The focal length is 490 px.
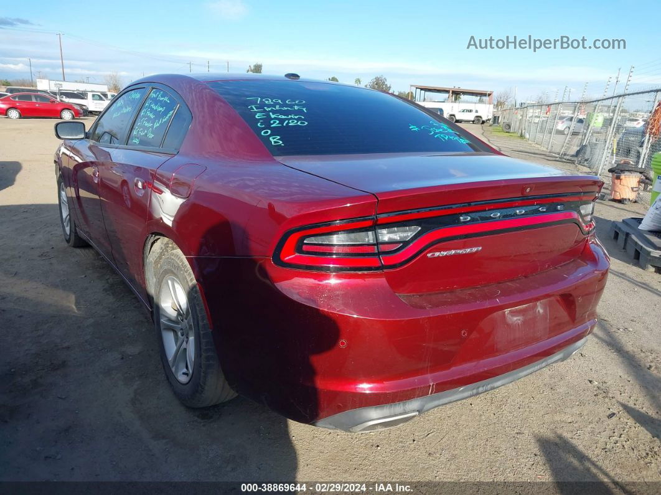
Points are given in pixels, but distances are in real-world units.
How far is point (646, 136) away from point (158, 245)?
433 inches

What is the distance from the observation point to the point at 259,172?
6.57ft

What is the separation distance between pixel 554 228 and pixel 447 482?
46.8 inches

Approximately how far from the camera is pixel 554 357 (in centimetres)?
220

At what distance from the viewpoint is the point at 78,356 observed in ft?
9.71

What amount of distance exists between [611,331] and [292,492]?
2.73m

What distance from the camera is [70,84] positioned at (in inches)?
1656

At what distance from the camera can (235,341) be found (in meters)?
1.95

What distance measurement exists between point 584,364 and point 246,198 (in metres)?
2.46

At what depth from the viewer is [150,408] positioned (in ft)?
8.20

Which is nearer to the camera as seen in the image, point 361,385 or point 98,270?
point 361,385

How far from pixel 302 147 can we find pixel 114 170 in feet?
4.77

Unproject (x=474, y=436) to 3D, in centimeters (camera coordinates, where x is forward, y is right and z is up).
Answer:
(239, 71, -92)

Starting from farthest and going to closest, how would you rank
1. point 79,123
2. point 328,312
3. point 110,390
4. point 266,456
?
1. point 79,123
2. point 110,390
3. point 266,456
4. point 328,312

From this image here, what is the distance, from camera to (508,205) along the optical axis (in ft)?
6.31

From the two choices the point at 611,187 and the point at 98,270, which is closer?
the point at 98,270

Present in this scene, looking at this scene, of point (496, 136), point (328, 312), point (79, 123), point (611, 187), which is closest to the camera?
point (328, 312)

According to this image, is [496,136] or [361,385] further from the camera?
[496,136]

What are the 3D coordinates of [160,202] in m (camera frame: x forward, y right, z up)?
(2.41, -0.84, 0.22)

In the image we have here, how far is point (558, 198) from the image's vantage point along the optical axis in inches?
83.1

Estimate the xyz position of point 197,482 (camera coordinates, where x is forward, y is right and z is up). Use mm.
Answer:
(2041, -555, -980)

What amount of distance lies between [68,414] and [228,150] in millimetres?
1537

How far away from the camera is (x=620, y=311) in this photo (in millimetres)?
3949
